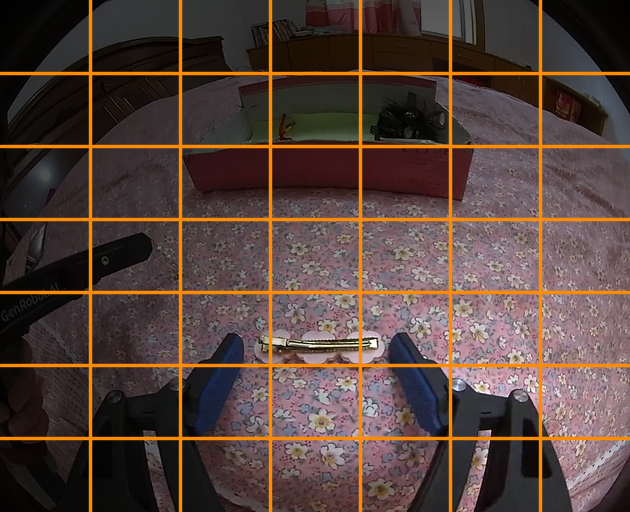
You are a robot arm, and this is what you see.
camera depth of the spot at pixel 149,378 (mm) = 114
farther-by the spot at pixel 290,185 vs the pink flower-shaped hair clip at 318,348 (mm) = 95
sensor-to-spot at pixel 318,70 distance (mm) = 1584
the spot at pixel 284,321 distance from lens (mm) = 132
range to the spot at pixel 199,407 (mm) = 64
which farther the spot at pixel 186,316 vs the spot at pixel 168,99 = spot at pixel 168,99
